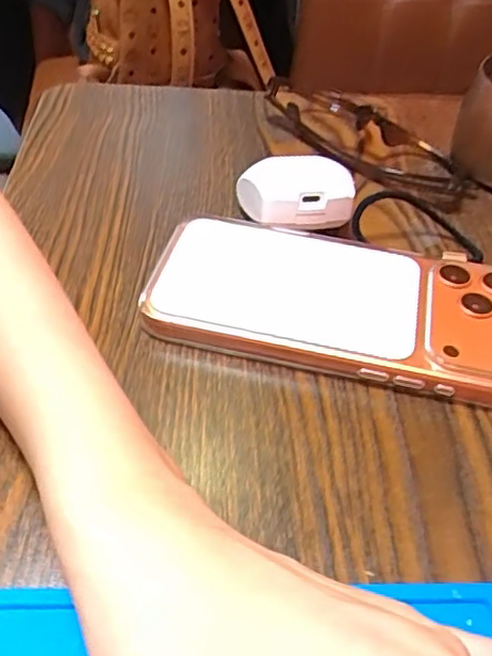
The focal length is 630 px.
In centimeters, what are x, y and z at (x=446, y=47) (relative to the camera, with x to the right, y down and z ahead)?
(37.1, -51.0, 125.4)

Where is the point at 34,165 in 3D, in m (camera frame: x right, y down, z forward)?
(-0.120, -0.090, 0.369)

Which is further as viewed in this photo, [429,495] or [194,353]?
[194,353]

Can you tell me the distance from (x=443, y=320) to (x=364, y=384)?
46 mm

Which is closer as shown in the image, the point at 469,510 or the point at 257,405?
the point at 469,510

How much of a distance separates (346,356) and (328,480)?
2.23 inches

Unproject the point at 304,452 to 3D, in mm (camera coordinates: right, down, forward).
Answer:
(21, 46, 230)

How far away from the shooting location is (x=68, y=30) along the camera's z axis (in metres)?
1.229

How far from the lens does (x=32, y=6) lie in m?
1.211

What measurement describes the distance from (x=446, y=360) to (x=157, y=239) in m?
0.152

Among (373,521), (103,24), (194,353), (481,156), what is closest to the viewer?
(373,521)

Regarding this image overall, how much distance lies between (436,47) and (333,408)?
1183mm

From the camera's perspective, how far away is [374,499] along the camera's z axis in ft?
0.714

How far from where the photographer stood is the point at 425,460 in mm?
232

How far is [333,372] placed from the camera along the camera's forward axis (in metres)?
0.260

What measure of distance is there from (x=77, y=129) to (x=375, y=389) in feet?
0.840

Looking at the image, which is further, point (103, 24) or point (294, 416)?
point (103, 24)

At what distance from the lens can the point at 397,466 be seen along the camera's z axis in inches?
9.01

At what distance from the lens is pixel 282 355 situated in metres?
0.262

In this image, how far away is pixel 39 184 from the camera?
35.6 centimetres

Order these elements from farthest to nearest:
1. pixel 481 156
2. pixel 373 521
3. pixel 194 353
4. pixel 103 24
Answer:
pixel 103 24, pixel 481 156, pixel 194 353, pixel 373 521

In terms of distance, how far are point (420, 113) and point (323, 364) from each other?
0.901 feet

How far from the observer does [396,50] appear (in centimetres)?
126.3
